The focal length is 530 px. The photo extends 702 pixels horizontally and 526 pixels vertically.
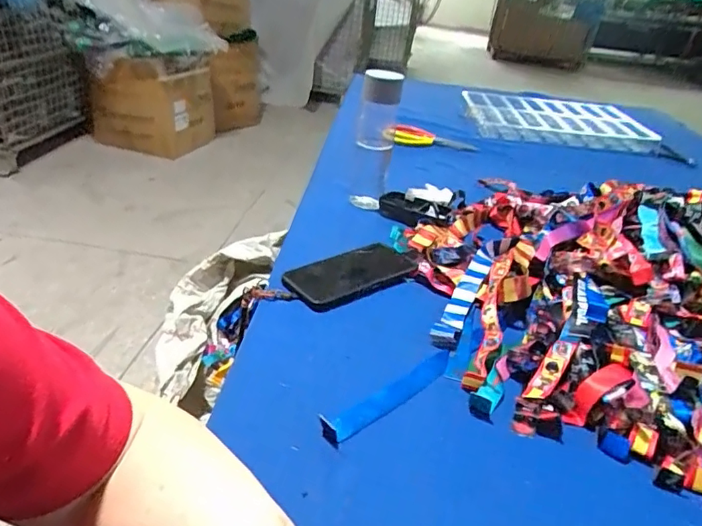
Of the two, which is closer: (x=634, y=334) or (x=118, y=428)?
(x=118, y=428)

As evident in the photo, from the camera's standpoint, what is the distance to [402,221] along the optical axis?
2.605 ft

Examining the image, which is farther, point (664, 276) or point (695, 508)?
point (664, 276)

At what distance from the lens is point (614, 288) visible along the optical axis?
1.873 ft

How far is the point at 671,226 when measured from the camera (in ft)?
1.97

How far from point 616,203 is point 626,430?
0.38 m

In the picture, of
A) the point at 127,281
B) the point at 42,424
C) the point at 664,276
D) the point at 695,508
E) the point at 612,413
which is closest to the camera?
the point at 42,424

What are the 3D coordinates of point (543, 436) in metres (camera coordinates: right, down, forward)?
(0.166, 0.149, 0.449)

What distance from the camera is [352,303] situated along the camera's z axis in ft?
1.94

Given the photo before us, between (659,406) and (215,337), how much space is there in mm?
963

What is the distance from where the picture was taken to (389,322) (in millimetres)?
573

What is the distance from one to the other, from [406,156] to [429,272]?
470 millimetres

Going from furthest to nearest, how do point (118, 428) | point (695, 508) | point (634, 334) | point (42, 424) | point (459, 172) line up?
point (459, 172)
point (634, 334)
point (695, 508)
point (118, 428)
point (42, 424)

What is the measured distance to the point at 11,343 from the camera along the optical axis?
0.881ft

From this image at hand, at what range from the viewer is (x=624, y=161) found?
1334 mm

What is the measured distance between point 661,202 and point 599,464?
35.4 cm

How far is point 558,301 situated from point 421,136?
2.236ft

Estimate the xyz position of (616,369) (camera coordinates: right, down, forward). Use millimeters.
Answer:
(239, 96, 475)

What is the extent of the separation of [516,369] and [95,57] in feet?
8.77

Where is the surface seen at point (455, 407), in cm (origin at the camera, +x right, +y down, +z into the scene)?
(9.4, 13.1, 47.4)

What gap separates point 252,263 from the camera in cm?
129.4

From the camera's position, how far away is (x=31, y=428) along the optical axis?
267mm

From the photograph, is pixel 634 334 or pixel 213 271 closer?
pixel 634 334
